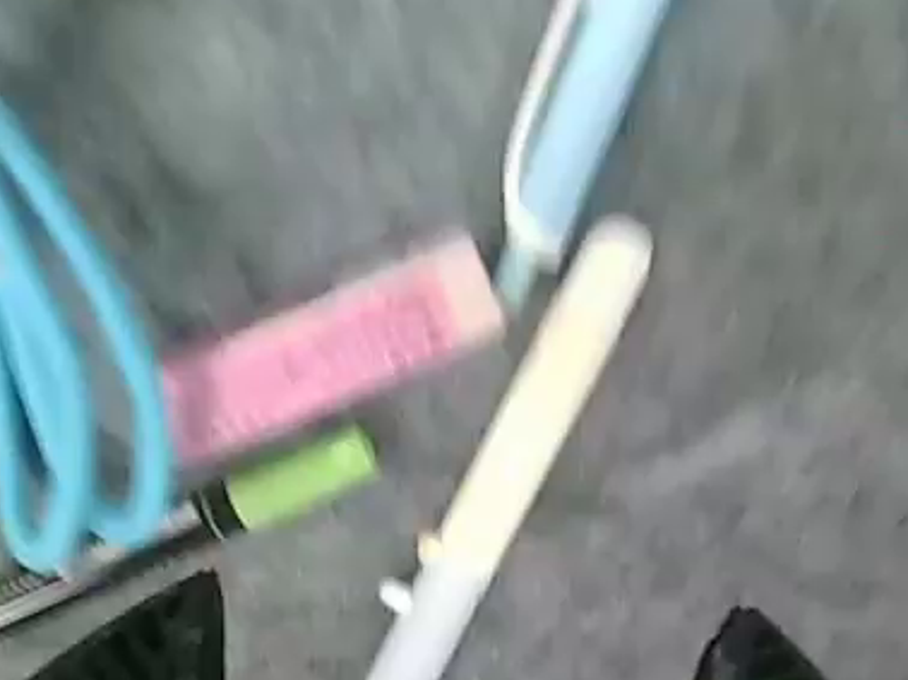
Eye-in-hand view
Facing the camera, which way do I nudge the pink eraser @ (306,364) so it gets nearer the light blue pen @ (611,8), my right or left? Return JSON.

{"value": "left"}

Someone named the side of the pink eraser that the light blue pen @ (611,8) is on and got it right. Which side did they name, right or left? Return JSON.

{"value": "right"}

